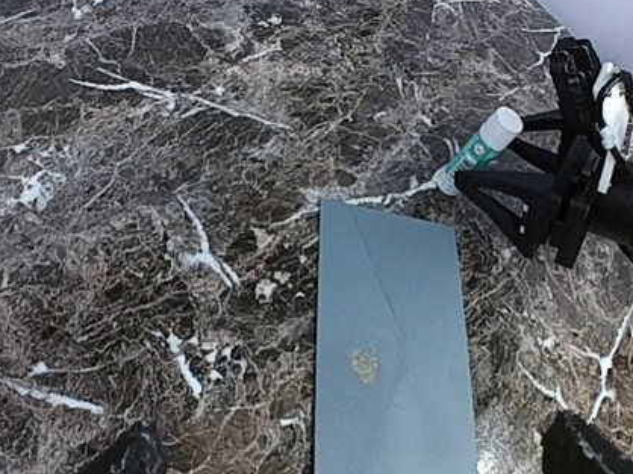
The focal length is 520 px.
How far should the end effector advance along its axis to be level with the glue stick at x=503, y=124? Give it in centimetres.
Around 27.8 centimetres

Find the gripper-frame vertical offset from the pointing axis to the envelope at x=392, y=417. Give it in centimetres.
16.7 centimetres down

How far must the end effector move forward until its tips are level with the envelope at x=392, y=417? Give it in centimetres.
Around 14.5 centimetres

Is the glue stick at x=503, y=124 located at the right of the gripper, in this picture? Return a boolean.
True

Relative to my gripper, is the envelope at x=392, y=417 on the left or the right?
Right

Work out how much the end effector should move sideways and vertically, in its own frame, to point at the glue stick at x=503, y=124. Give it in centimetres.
10.8 centimetres to the right / 2.6 centimetres down

